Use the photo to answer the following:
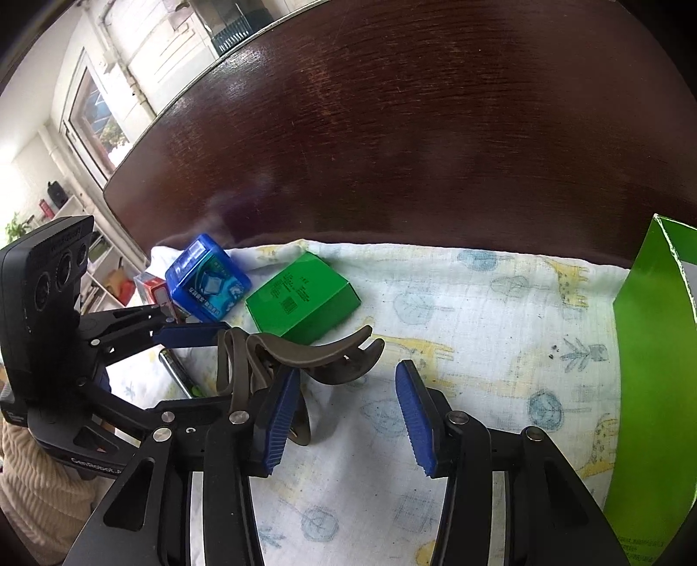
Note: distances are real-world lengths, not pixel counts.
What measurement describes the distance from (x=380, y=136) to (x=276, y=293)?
11.3cm

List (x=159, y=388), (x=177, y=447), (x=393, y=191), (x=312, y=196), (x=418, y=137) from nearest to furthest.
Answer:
(x=177, y=447) → (x=418, y=137) → (x=393, y=191) → (x=312, y=196) → (x=159, y=388)

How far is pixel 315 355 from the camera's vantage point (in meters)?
0.10

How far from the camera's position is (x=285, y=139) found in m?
0.13

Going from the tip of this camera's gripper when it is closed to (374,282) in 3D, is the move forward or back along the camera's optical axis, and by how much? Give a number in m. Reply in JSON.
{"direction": "forward", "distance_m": 0.042}

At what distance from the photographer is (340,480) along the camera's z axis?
0.11 m

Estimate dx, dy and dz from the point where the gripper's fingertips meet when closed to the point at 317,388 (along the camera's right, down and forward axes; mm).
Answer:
(-17, 13, 13)

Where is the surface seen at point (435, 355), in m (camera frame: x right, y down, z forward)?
(0.046, 0.029, 0.130)

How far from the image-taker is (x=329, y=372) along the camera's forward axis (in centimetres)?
11.5

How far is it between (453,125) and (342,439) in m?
0.15

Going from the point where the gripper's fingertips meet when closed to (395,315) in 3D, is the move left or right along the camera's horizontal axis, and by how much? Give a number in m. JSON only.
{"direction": "right", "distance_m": 0.027}

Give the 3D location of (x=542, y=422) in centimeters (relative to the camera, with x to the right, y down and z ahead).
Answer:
(8.9, 5.7, 8.9)

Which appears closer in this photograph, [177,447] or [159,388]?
[177,447]

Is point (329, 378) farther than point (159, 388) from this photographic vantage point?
No

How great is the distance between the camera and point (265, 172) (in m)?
0.15

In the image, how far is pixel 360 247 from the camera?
6.57 inches

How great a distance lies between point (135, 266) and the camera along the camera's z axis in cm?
168.0

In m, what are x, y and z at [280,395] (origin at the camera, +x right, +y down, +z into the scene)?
(-0.023, 0.035, 0.089)

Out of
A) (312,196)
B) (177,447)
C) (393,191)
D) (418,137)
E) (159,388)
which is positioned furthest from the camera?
(159,388)

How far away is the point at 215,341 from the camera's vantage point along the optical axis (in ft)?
0.57

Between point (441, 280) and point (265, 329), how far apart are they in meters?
0.11

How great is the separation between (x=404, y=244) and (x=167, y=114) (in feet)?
0.65

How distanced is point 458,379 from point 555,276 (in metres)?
0.08

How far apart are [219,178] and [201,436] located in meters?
0.17

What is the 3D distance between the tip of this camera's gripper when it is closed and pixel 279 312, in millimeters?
59

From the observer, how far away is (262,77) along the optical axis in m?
0.10

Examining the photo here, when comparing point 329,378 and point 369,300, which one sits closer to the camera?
point 329,378
